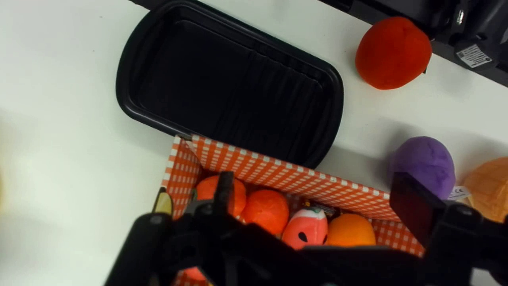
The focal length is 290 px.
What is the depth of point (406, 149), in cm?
33.2
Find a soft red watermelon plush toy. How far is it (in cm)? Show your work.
Position in the image: (307, 227)
Opposite edges: (283, 232), (328, 223)
Apparent size = sqrt((328 - 283)^2 + (232 - 223)^2) = 46 px
Physical size: about 4.8 cm
Depth = focal length * physical size / apparent size = 290 * 4.8 / 46 = 30.3 cm
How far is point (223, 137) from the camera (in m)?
0.34
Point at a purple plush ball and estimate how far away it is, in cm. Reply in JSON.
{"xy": [426, 161], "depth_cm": 31.5}
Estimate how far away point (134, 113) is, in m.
0.32
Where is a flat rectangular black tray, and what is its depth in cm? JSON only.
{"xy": [198, 79], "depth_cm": 34.8}
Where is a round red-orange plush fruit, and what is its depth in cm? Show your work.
Position in the image: (266, 210)
Opposite edges: (246, 200), (288, 219)
Apparent size = sqrt((288 - 246)^2 + (219 - 200)^2) = 46 px
Physical size: about 4.9 cm
Depth = focal length * physical size / apparent size = 290 * 4.9 / 46 = 30.9 cm
